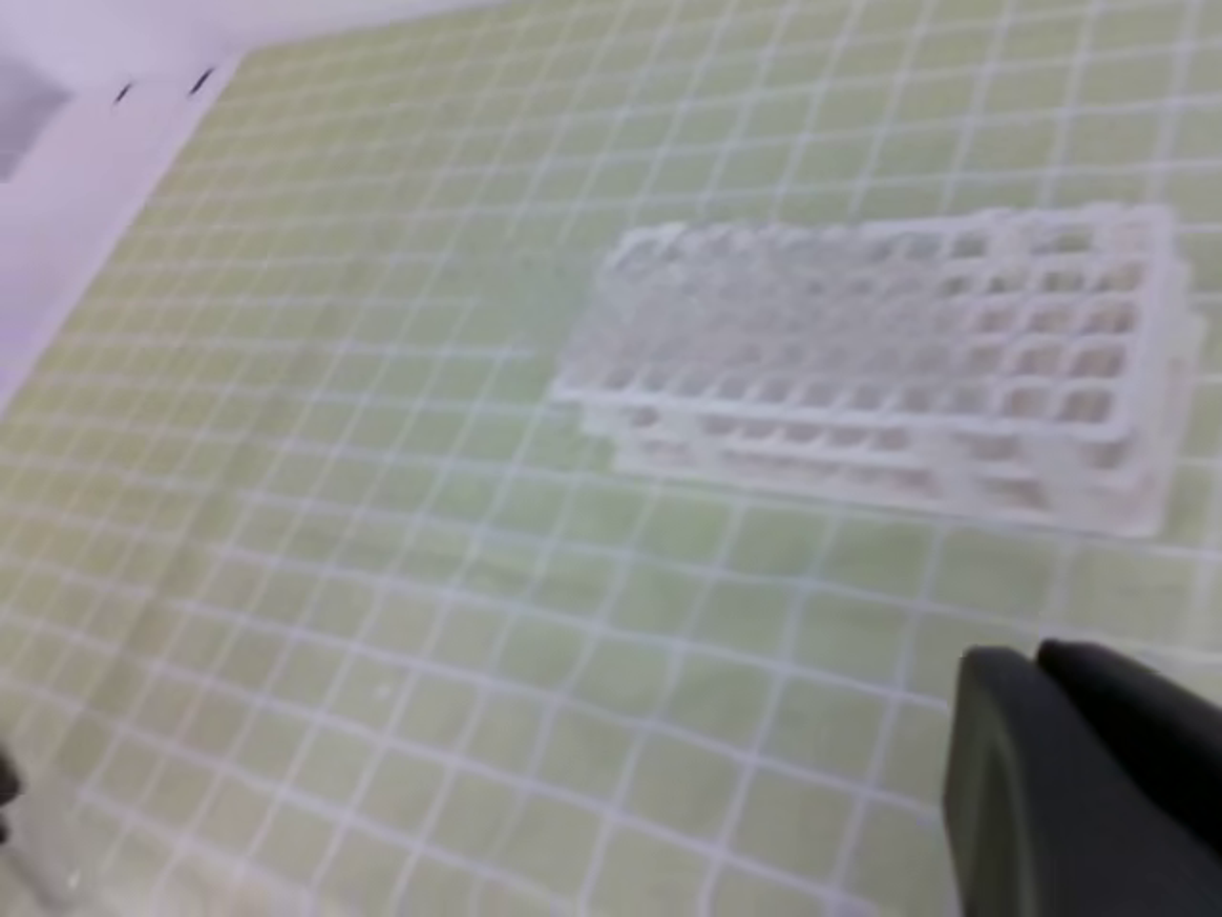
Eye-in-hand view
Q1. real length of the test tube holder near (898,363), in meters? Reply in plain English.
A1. Based on the photo, the length of the test tube holder near (898,363) is estimated at 0.257m.

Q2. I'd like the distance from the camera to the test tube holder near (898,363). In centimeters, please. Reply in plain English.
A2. In this image, the depth of the test tube holder near (898,363) is roughly 44.4cm.

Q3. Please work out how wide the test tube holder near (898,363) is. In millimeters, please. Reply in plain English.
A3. A gripper closing on the test tube holder near (898,363) needs an opening of about 118mm.

